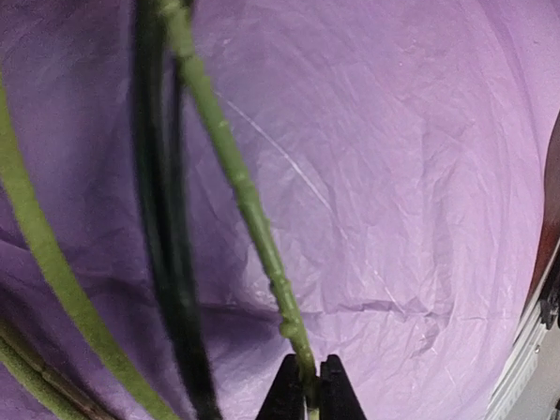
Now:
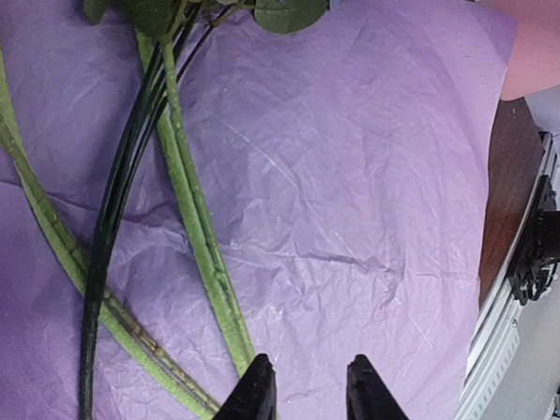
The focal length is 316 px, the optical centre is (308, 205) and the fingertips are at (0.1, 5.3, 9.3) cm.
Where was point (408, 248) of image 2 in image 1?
[460, 289]
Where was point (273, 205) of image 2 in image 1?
[295, 239]
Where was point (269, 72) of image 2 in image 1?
[300, 20]
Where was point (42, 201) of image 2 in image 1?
out of view
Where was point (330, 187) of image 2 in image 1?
[374, 206]
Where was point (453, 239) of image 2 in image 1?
[506, 272]
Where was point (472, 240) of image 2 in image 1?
[524, 272]
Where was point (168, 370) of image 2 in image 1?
out of view
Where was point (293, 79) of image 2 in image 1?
[333, 37]
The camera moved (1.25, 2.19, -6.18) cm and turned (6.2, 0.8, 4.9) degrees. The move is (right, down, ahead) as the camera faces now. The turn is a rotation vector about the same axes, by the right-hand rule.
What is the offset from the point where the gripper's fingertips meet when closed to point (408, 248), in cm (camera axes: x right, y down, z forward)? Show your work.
In image 1: (460, 289)
Lens distortion: large, but it has little effect on this depth
Without the rotation = (460, 289) rotated by (-6.2, -0.8, -4.9) degrees = (468, 312)
Shift in y = 312 - 248 = 64 px
Pixels from centre = 312 - 205 = 107 px
Depth = (focal length · move down - pixels from centre · move ahead) / shift = (316 · 2.19 - 107 · (-6.18)) / 64 = (692.04 - (-661.26)) / 64 = 1353.3 / 64 = 21.1 cm
Right of the camera ≈ 7.0 cm
Down from the camera ≈ 3.0 cm
From the fingertips = (right, down, depth) - fingertips = (7.0, 3.0, 21.1) - (0.1, 5.3, 9.3) = (6.9, -2.3, 11.8) cm
Would the fingertips close on that exact spot? no
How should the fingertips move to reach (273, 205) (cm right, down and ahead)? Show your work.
In image 1: (295, 239)
Lens distortion: small
Without the rotation = (295, 239) rotated by (-6.2, -0.8, -4.9) degrees = (295, 275)
Shift in y = 275 - 205 = 70 px
Pixels from centre = 275 - 205 = 70 px
Depth = (focal length · move down - pixels from centre · move ahead) / shift = (316 · 2.19 - 70 · (-6.18)) / 70 = (692.04 - (-432.6)) / 70 = 1124.64 / 70 = 16.1 cm
Right of the camera = (x - centre x) · depth / focal length = (273 - 308) · 16.1 / 316 = -1.8 cm
Down from the camera = (y - centre y) · depth / focal length = (205 - 205) · 16.1 / 316 = 0.0 cm
From the fingertips = (right, down, depth) - fingertips = (-1.8, 0.0, 16.1) - (0.1, 5.3, 9.3) = (-1.9, -5.3, 6.8) cm
Would the fingertips close on that exact spot? no
